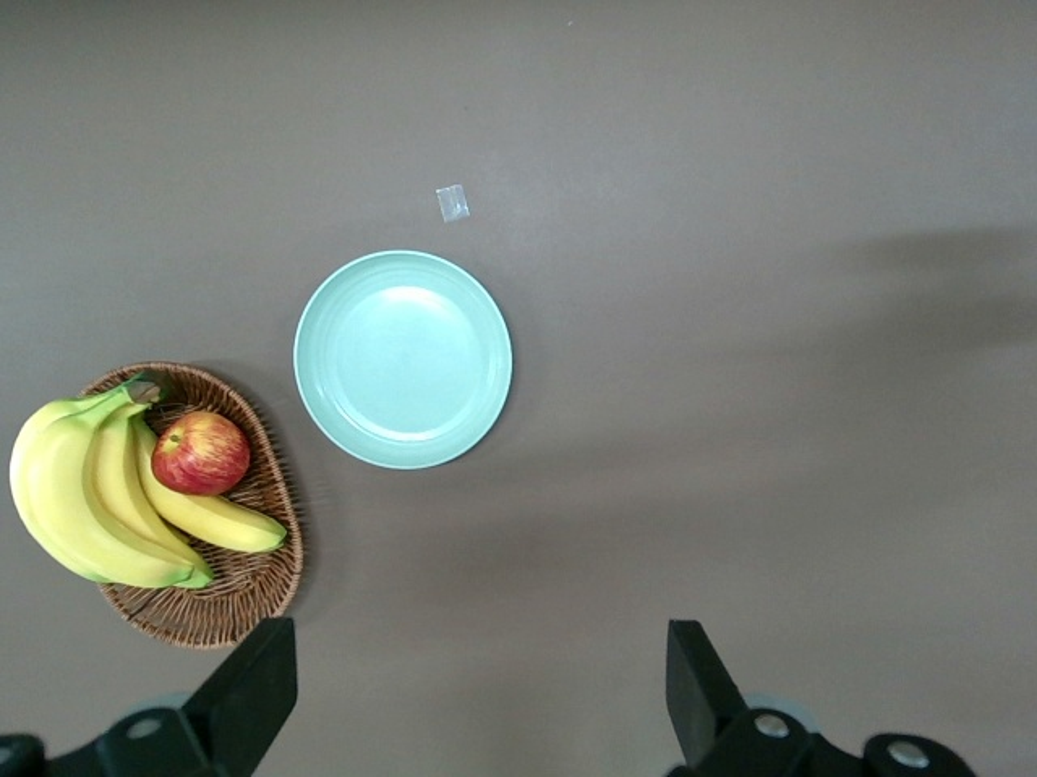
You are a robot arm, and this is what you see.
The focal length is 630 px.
the plate at (401, 339), width
[A] 0.397 meters
[B] 0.196 meters
[C] 0.279 meters
[D] 0.138 meters
Answer: [B] 0.196 meters
